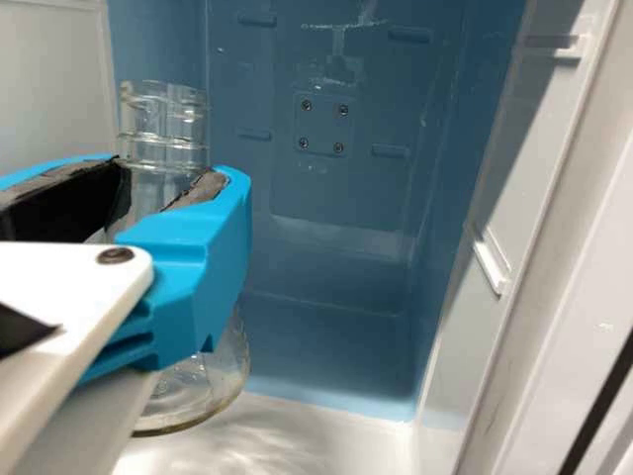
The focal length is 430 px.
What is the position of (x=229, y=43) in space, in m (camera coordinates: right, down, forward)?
(-0.061, -0.145, 0.322)

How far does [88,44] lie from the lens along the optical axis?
205 millimetres

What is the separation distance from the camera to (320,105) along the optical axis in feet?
1.09

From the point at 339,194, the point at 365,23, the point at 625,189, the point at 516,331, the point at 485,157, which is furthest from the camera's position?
the point at 339,194

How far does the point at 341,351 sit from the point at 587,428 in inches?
8.65

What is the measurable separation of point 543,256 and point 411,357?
18.7 centimetres

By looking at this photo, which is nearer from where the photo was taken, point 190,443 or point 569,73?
point 569,73

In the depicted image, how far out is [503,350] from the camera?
173 mm

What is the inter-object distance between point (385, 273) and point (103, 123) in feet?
0.82

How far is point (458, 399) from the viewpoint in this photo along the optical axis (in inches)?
8.20

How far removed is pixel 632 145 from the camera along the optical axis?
13.0 cm

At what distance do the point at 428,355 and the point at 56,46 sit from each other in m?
0.25

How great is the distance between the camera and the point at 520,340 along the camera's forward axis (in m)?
0.17

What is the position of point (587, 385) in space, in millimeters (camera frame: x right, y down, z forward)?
(89, 48, 141)

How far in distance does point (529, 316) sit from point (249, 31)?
0.27 m

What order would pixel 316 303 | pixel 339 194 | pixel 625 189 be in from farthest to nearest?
pixel 316 303
pixel 339 194
pixel 625 189

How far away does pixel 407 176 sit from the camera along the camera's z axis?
1.123 feet

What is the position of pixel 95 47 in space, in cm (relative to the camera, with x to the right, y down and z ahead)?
(-10.5, -9.3, 21.1)

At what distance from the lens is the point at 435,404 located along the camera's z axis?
0.805ft

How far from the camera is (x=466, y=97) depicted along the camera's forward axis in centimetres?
27.8

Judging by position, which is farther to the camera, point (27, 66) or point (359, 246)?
point (359, 246)

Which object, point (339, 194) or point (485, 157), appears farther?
point (339, 194)

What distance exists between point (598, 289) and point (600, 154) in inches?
1.68
